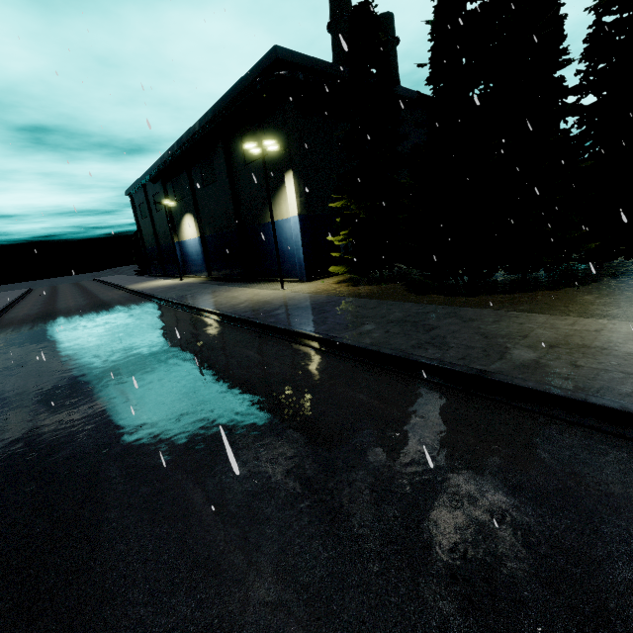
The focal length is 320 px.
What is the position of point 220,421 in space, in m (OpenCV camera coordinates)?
(-2.08, 2.28, 6.84)

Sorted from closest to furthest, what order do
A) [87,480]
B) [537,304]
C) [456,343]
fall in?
[87,480] → [456,343] → [537,304]

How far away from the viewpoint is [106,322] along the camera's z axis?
19.7 metres

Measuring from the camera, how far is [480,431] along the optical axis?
548 centimetres

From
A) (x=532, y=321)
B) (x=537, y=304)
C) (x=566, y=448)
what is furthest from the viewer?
(x=537, y=304)

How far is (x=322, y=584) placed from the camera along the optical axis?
11.1 feet

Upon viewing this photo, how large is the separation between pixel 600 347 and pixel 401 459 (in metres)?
6.05

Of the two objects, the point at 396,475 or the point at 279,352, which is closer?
the point at 396,475

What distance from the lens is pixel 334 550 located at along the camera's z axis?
374 centimetres

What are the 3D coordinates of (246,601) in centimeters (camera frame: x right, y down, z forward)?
(-73, 299, 332)

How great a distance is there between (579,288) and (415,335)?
8.82 meters

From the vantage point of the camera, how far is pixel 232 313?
16594 millimetres

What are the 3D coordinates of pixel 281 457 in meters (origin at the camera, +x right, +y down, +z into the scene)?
(-0.61, 2.43, 5.46)

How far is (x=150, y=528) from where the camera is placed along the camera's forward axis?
436 cm

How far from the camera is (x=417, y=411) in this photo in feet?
20.6

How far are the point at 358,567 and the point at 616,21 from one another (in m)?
23.3

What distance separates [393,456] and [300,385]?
3.40m

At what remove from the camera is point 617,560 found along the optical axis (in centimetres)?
327

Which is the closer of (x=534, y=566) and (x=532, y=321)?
(x=534, y=566)

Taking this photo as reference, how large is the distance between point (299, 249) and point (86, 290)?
3909 cm

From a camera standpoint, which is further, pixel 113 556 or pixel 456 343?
pixel 456 343

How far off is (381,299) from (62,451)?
13388 mm

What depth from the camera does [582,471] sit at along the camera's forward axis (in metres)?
4.41
